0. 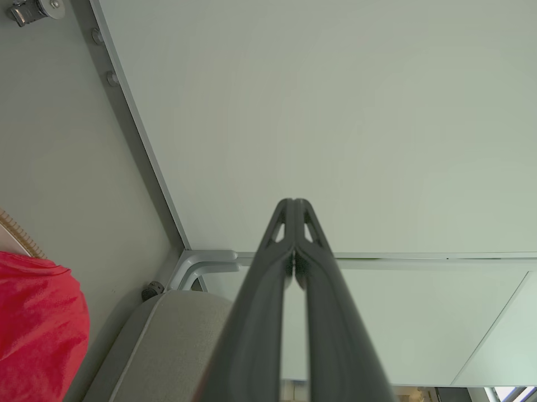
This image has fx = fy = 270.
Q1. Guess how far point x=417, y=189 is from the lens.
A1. 28.5 in

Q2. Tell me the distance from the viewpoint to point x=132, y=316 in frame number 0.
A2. 30.5 in

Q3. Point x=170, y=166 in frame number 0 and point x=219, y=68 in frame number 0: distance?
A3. 12.0 in

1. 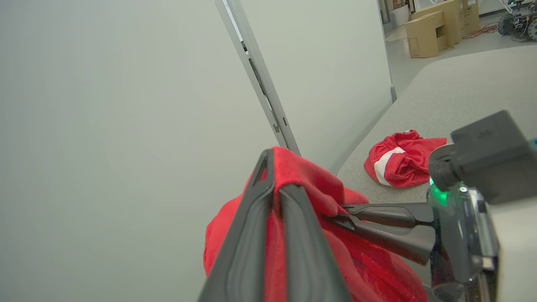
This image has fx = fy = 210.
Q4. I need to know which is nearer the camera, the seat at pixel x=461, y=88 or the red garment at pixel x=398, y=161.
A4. the red garment

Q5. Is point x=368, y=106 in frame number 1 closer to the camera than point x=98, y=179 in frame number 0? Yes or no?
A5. no

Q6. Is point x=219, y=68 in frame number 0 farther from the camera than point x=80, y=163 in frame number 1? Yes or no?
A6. yes

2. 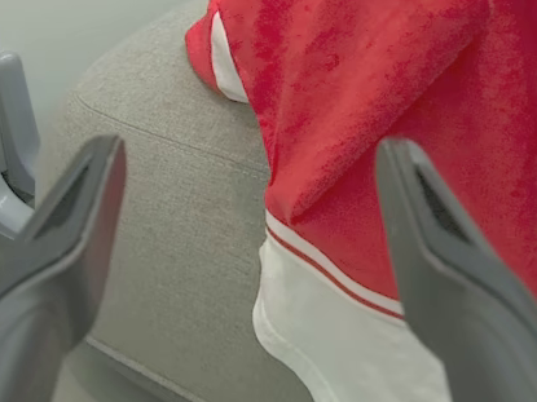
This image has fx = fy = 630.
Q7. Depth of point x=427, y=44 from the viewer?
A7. 9.8 in

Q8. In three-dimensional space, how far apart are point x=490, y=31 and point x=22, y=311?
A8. 9.1 in

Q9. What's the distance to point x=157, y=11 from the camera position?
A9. 38.7 in

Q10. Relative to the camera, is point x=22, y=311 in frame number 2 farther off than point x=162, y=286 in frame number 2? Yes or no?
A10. no

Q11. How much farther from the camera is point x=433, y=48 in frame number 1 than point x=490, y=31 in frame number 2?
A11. 72.2 in

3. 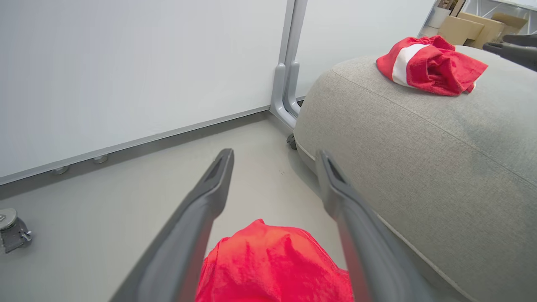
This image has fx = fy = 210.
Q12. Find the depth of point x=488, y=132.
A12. 12.4 in

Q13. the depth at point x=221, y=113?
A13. 28.5 in

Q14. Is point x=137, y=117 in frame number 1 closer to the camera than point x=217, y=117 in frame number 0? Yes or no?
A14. yes

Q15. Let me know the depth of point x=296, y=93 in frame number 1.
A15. 32.8 in

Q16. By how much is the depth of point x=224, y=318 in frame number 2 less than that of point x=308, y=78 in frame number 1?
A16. 15.5 in

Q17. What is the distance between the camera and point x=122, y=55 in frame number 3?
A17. 18.2 in

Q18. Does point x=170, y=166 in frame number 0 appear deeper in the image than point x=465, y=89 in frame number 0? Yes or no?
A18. yes

